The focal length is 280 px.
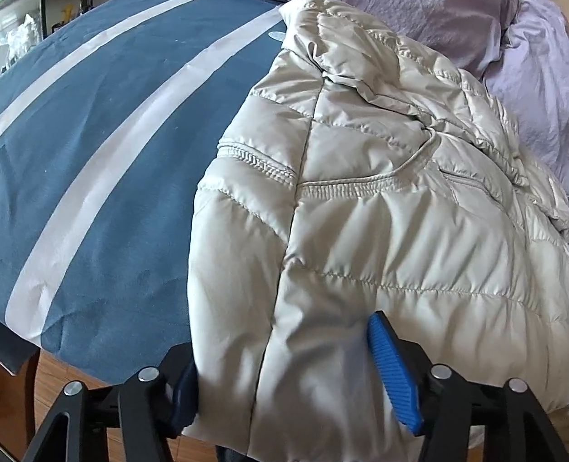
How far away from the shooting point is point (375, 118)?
7.60 inches

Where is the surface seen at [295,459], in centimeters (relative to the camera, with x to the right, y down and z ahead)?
(0.3, 8.8, 8.3)

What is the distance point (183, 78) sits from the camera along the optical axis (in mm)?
194

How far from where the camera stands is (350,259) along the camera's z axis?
123 millimetres

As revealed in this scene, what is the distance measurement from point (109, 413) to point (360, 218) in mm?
132

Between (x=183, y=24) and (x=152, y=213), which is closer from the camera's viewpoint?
(x=152, y=213)

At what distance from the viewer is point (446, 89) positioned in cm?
23.2

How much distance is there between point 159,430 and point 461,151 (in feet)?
0.86

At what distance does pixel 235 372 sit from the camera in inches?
3.36

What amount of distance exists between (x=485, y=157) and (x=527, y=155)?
22.3 cm

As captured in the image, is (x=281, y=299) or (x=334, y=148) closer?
(x=281, y=299)

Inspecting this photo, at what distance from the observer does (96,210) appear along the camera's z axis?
0.426 feet

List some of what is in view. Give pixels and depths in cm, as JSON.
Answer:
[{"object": "beige quilted puffer jacket", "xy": [389, 206], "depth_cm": 14.5}]

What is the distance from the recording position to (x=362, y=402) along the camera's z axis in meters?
0.09

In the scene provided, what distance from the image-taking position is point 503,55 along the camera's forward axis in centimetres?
35.0

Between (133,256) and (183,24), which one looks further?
(183,24)

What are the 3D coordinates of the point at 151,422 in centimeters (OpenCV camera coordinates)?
(-3.4, 4.7, 5.3)

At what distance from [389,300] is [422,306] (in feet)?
0.07
